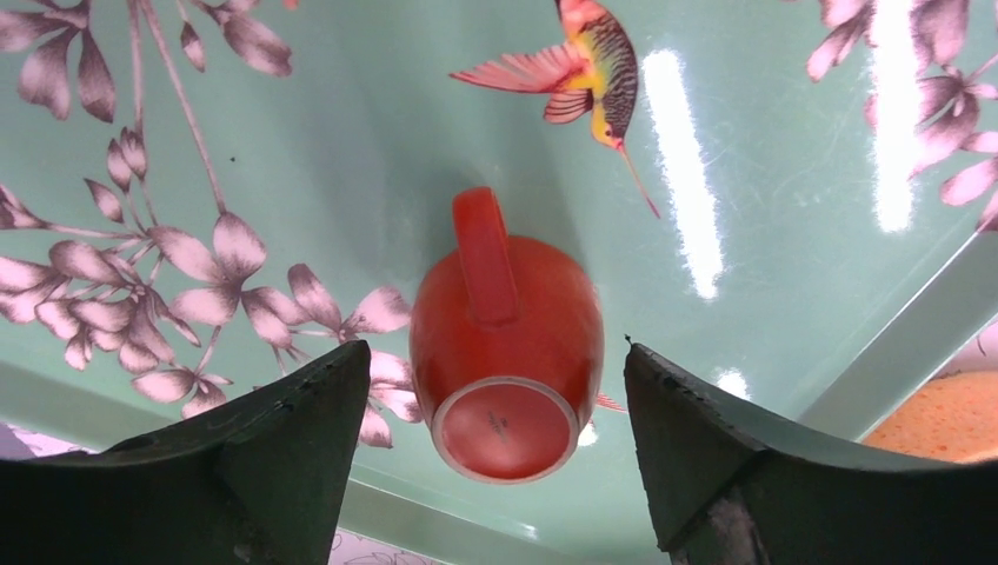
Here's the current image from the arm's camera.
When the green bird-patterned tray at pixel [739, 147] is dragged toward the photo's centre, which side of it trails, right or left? right
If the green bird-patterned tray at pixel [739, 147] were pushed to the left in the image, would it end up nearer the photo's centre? yes
